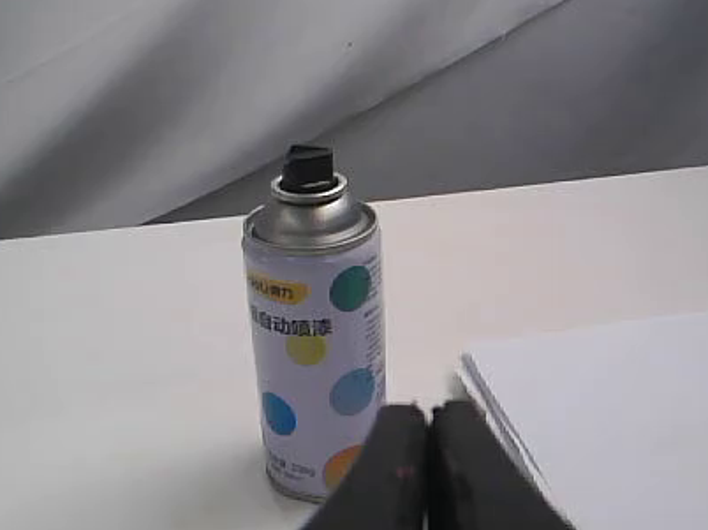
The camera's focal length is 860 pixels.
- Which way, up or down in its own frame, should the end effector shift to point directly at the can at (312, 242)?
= down
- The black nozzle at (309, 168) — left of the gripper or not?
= Yes
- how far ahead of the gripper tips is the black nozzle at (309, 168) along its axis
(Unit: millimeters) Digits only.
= 243
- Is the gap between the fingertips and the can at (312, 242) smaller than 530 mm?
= Yes
